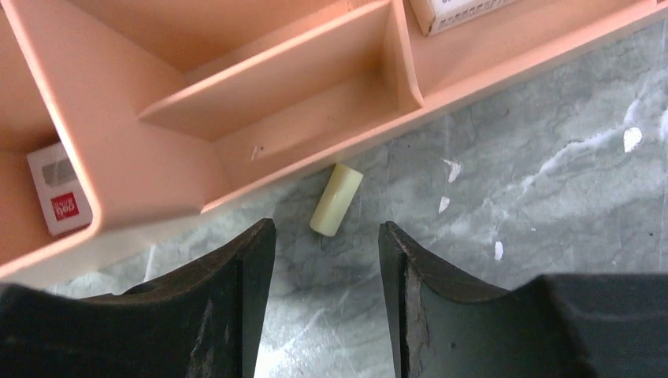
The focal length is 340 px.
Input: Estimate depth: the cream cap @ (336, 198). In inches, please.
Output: 5.8 inches
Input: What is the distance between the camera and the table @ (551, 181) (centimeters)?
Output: 15.0 centimeters
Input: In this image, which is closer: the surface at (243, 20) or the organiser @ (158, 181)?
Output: the organiser @ (158, 181)
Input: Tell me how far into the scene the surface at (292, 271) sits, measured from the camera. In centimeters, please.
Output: 15.6 centimeters
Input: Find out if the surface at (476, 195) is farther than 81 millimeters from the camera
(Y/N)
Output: Y
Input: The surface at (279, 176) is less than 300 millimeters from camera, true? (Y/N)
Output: Y
